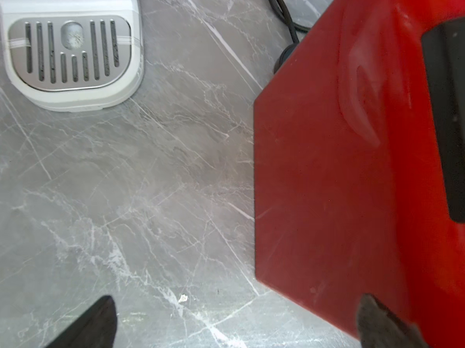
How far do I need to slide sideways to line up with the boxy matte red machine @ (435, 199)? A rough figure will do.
Best guess: 7 centimetres right.
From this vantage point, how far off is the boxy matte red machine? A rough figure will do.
Roughly 9 centimetres from the viewpoint.
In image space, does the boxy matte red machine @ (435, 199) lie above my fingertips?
Yes.
